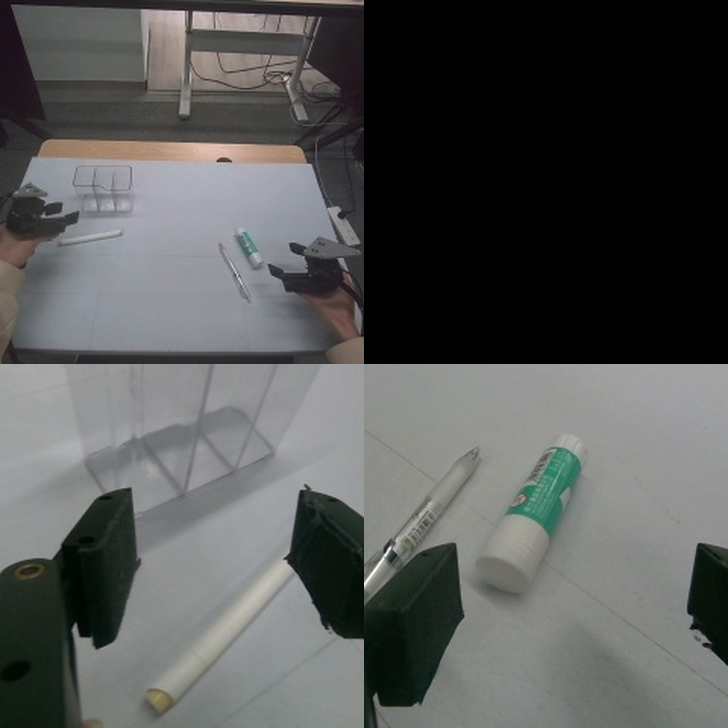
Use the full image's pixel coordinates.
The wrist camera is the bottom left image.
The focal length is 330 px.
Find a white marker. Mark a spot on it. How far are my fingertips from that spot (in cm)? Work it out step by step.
Where the fingertips would meet: at (206, 531), depth ≈ 10.8 cm
White marker: at (220, 631), depth ≈ 16.4 cm
Ahead = object depth − fingertip depth = 16.4 − 10.8 = 5.6 cm
Right of the fingertips ≈ 0.9 cm
Down from the fingertips ≈ 4.7 cm
Distance = √(ahead² + right² + down²) = √(5.6² + 0.9² + 4.7²) = 7.4 cm
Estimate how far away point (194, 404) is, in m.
0.157
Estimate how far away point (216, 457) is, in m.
0.202
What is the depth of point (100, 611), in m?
0.086
